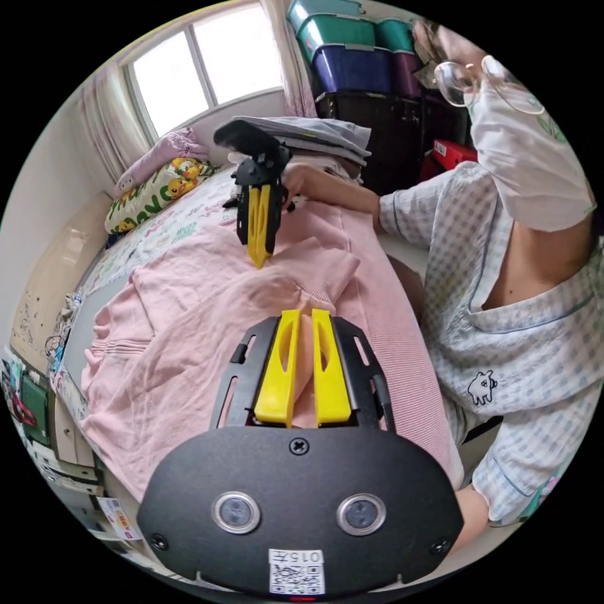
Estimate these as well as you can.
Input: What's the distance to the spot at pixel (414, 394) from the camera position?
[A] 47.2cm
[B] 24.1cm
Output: B
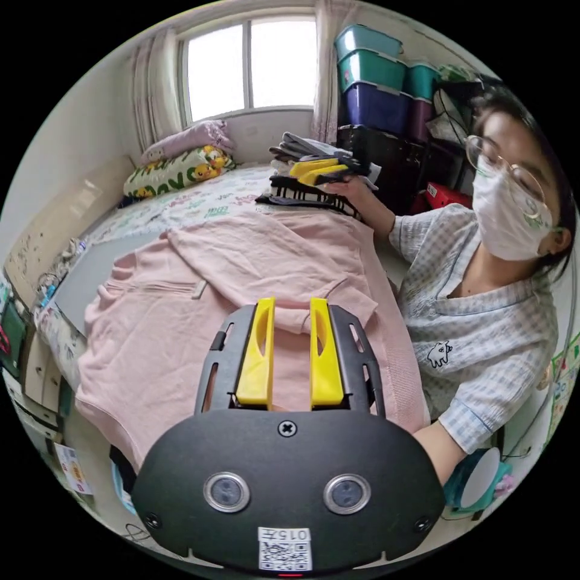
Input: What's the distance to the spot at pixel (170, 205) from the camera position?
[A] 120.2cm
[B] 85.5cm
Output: A
